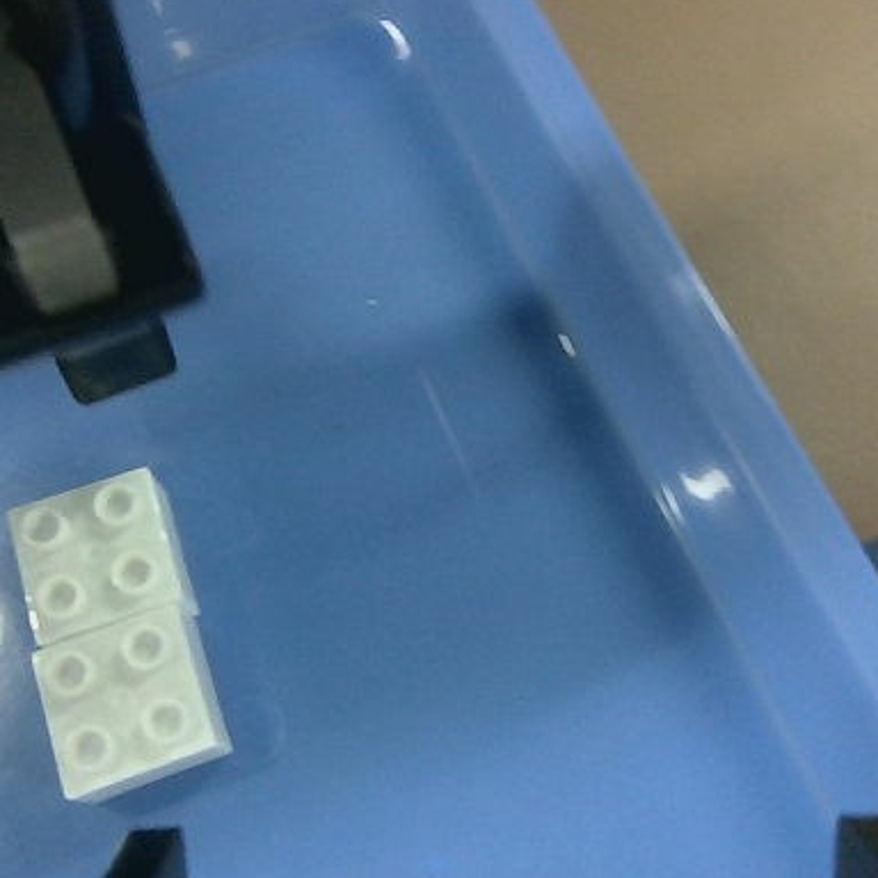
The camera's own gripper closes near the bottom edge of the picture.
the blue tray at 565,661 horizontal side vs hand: right
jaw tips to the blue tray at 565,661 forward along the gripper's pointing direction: 90 mm
